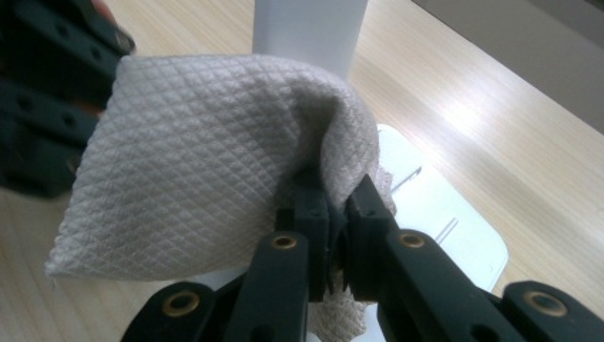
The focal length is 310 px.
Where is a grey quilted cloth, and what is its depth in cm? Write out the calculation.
Pixel: (200, 187)
Endpoints: (79, 168), (378, 165)
Size in the image = sqrt((378 - 79)^2 + (168 - 165)^2) = 299 px
Physical size: about 8.0 cm
Distance from the camera = focal length * physical size / size in the image = 310 * 8.0 / 299 = 8.3 cm
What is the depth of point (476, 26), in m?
1.42
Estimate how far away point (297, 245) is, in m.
0.07
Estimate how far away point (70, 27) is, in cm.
10.2
